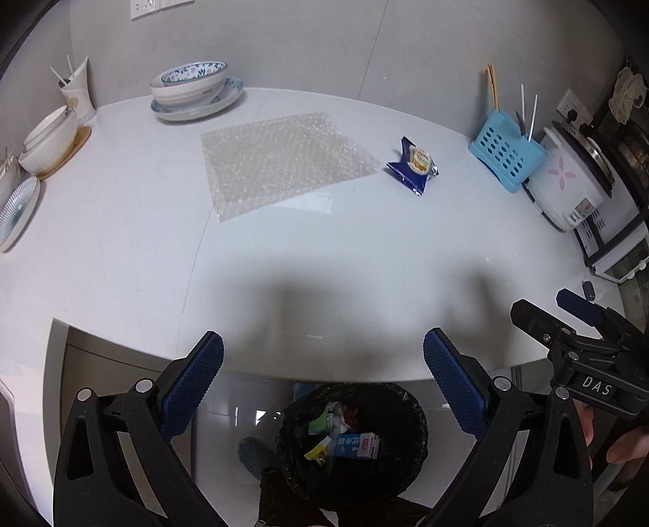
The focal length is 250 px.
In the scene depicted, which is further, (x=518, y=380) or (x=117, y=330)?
(x=518, y=380)

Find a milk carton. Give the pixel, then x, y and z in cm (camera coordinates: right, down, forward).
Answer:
(359, 444), at (8.7, 42.3, 47.8)

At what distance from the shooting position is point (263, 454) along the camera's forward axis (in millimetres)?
750

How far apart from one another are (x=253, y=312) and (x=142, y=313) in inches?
4.75

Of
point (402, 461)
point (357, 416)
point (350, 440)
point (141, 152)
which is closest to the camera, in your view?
point (141, 152)

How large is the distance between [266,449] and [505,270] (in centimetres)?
97.8

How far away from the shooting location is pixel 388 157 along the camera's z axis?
37.9 cm

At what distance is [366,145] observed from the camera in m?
0.39

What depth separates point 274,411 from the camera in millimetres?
856

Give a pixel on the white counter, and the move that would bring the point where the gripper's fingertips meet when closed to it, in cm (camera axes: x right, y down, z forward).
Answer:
(121, 260), offset (-23.4, -4.2, 9.2)

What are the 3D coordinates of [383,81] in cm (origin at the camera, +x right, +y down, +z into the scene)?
(13.4, -40.2, 42.1)

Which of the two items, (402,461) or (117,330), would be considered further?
(402,461)

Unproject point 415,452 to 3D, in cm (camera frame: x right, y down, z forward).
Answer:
(18.3, 36.4, 36.2)

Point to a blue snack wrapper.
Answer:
(414, 166)

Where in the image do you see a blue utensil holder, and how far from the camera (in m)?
[504, 155], 0.399 m

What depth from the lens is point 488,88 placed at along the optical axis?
37.2cm

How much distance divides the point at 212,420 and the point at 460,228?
1.04 m

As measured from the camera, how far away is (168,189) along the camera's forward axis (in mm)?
277

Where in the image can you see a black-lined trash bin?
(414, 425)

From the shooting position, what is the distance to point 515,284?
30.4cm

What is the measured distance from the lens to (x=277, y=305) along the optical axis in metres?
0.23

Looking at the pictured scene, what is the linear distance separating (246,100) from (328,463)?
82.5 centimetres

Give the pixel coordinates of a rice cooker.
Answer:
(568, 182)
